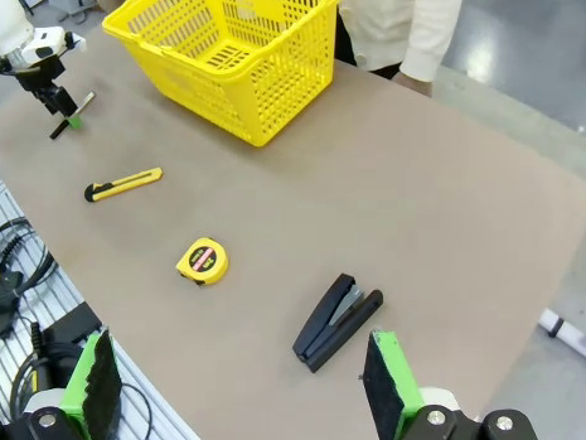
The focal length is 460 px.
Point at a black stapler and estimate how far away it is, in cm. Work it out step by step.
Location: (343, 309)
Edges: (317, 306), (351, 335)
Span in the image = √((351 − 317)² + (335 − 306)²) = 45 px
Actual span ≈ 5.1 cm
Depth = focal length × actual span / span in the image = 460 × 5.1 / 45 = 52.1 cm
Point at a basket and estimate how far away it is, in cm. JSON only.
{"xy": [231, 37], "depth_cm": 89.5}
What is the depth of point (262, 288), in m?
0.582
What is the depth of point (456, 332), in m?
0.476
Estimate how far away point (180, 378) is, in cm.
53.9
